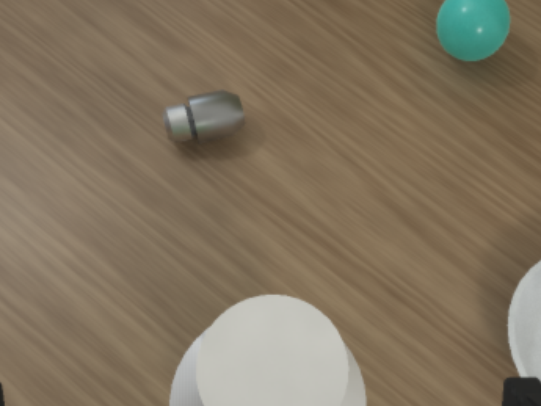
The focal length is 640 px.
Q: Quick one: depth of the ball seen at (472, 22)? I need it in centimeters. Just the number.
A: 32.8
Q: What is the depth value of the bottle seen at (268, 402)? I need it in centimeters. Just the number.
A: 12.2
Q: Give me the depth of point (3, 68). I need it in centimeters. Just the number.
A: 35.0
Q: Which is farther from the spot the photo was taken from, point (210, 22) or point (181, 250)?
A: point (210, 22)
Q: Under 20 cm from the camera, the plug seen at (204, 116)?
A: no
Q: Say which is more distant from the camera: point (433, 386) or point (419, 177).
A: point (419, 177)
